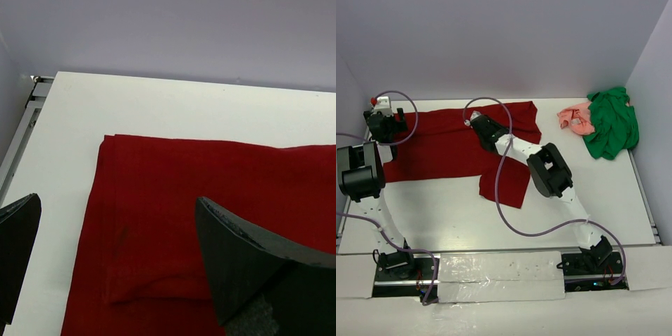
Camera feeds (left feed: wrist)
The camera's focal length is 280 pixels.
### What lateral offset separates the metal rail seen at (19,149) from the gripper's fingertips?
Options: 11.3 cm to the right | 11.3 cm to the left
11.3 cm to the left

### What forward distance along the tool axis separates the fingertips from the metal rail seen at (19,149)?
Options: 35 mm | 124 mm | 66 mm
124 mm

